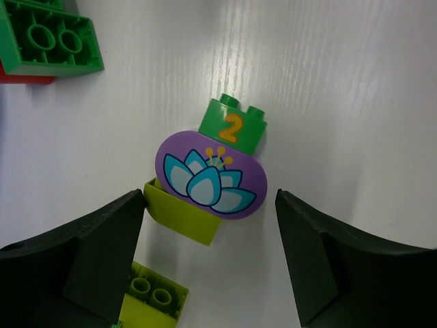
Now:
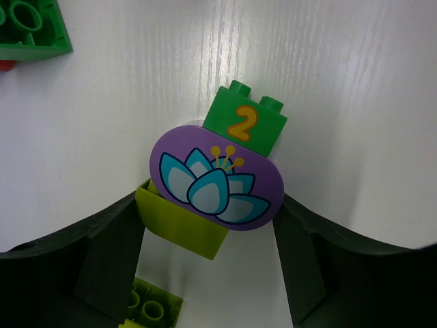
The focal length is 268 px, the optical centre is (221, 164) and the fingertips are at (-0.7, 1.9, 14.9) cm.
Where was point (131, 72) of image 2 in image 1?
[152, 87]
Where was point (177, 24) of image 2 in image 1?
[192, 49]
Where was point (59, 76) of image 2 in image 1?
[91, 89]
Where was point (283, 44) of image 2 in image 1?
[281, 67]
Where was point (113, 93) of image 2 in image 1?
[136, 105]
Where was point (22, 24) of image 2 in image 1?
[67, 48]
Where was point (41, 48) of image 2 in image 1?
[78, 66]
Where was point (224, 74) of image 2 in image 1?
[230, 91]
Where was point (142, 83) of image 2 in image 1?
[161, 97]
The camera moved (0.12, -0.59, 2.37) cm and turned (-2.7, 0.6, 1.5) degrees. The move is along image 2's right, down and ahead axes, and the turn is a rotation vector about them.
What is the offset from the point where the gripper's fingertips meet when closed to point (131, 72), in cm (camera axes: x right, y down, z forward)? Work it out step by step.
Match in image 1: (152, 87)
Lens distortion: small
Corrected for the turn = (152, 87) rotated by (2.7, -0.6, -1.5) degrees = (146, 75)
Parallax in x = 146 − 131 = 15 px
Pixels from centre = 146 − 221 = -75 px
Depth = (focal length × move right − pixels from centre × move ahead) ÷ parallax = (268 × 0.12 − (-75) × 2.37) ÷ 15 = (32.16 − (-177.75)) ÷ 15 = 209.91 ÷ 15 = 14.0 cm
Right of the camera = (x − centre x) × depth ÷ focal length = (131 − 221) × 14.0 ÷ 268 = -4.7 cm
Down from the camera = (y − centre y) × depth ÷ focal length = (72 − 164) × 14.0 ÷ 268 = -4.8 cm
Offset = (right, down, depth) − fingertips = (-4.7, -4.8, 14.0) − (-0.7, 1.9, 14.9) = (-4.0, -6.7, -0.9) cm
Between the fingers? no
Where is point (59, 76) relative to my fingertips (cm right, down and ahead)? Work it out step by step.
Match in image 1: (91, 89)
Lens distortion: small
Corrected for the turn = (91, 89) rotated by (2.7, -0.6, -1.5) degrees = (84, 78)
Parallax in x = 84 − 59 = 25 px
Pixels from centre = 84 − 221 = -137 px
Depth = (focal length × move right − pixels from centre × move ahead) ÷ parallax = (268 × 0.12 − (-137) × 2.37) ÷ 25 = (32.16 − (-324.69)) ÷ 25 = 356.85 ÷ 25 = 14.3 cm
Right of the camera = (x − centre x) × depth ÷ focal length = (59 − 221) × 14.3 ÷ 268 = -8.6 cm
Down from the camera = (y − centre y) × depth ÷ focal length = (76 − 164) × 14.3 ÷ 268 = -4.7 cm
Offset = (right, down, depth) − fingertips = (-8.6, -4.7, 14.3) − (-0.7, 1.9, 14.9) = (-7.9, -6.6, -0.6) cm
Between the fingers? no
